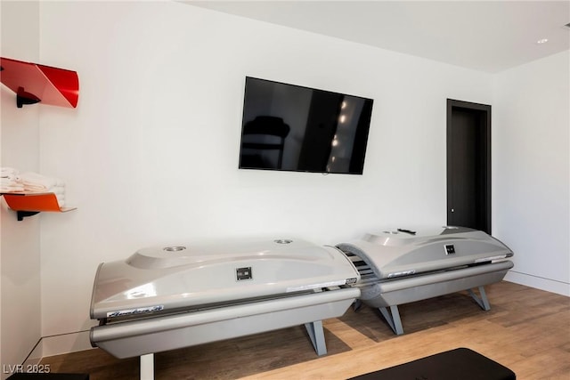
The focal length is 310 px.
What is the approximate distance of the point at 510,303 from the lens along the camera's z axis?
126 inches

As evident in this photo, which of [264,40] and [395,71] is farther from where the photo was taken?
[395,71]

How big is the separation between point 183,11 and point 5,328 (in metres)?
2.43

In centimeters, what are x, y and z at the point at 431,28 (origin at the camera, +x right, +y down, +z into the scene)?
(136, -150, 292)

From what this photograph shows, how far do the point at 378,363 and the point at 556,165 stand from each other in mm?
3122

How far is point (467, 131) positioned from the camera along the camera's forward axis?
4176 millimetres

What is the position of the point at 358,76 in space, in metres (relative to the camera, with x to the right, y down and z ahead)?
(0.76, -1.17, 3.24)

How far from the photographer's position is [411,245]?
2658 millimetres

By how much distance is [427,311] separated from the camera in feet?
9.77

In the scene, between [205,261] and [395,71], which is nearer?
[205,261]

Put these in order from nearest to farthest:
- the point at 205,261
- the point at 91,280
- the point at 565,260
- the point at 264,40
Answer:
the point at 205,261
the point at 91,280
the point at 264,40
the point at 565,260

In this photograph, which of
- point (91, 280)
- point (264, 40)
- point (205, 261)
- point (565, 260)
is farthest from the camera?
point (565, 260)

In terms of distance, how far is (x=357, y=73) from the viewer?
324 cm

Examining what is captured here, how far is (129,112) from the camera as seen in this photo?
236cm

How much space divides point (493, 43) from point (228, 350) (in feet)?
12.6

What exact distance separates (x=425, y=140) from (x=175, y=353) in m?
3.27

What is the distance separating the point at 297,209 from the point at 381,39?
190 cm

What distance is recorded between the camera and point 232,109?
267 cm

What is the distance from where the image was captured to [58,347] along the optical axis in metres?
2.20

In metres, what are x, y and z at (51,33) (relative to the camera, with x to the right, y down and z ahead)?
(-1.61, -1.08, 2.16)

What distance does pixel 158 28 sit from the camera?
2445 millimetres

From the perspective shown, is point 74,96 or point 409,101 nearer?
point 74,96

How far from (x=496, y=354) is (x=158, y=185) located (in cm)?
274
